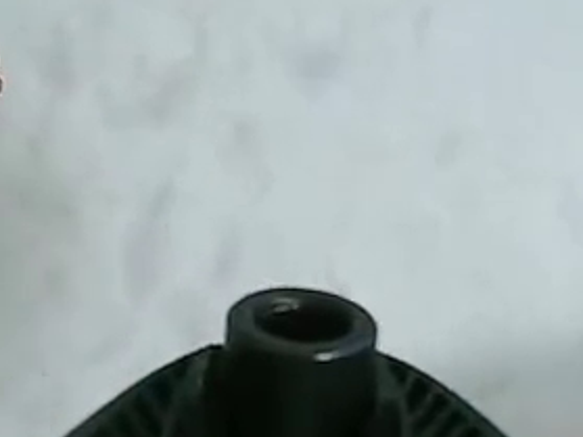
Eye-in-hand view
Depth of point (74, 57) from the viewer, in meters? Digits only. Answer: 0.245
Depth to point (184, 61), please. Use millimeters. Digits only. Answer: 253
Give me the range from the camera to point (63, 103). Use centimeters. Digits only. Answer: 24.0
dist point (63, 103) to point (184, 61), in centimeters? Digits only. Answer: 3.4
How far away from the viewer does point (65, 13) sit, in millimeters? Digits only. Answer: 249
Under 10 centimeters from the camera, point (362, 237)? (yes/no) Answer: No.
